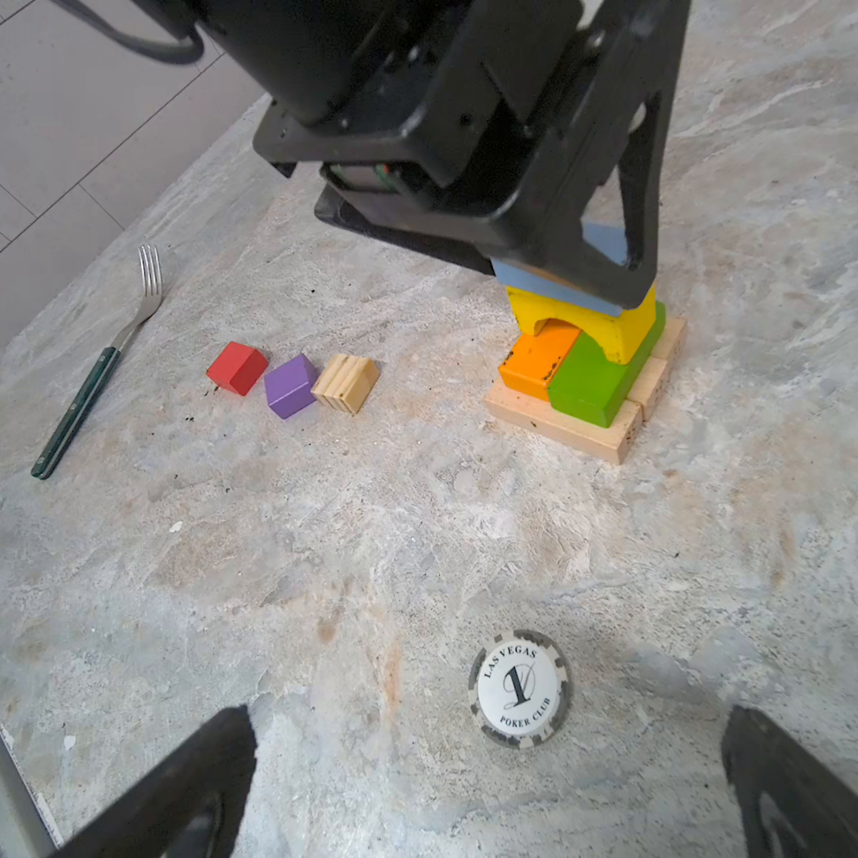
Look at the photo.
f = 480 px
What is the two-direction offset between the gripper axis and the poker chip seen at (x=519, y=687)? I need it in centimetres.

Right: 1.6 centimeters, down: 7.0 centimeters.

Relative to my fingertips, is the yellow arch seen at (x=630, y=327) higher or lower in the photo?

Higher.

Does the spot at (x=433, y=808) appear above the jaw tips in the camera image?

No.

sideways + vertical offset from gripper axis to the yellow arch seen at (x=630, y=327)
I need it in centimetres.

Right: 6.3 centimeters, up: 4.4 centimeters.

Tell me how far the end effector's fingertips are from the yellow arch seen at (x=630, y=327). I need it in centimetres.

15.9 centimeters.

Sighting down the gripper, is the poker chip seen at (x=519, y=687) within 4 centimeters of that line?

No.

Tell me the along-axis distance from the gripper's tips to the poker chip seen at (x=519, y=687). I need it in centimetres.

6.9 centimeters.

